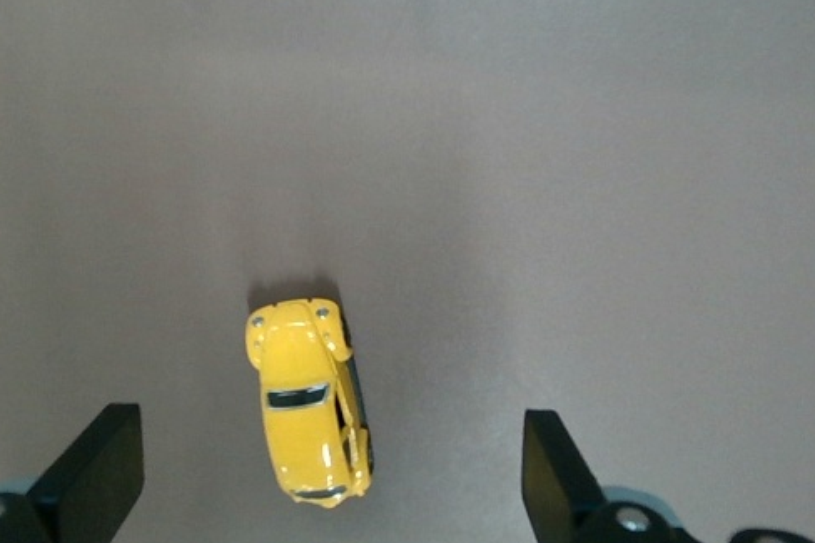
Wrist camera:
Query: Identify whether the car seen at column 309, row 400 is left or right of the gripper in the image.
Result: Left.
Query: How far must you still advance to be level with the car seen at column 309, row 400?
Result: 5.2in.
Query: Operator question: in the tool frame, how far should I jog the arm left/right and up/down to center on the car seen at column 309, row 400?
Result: Left by 0.8in and down by 1.7in.
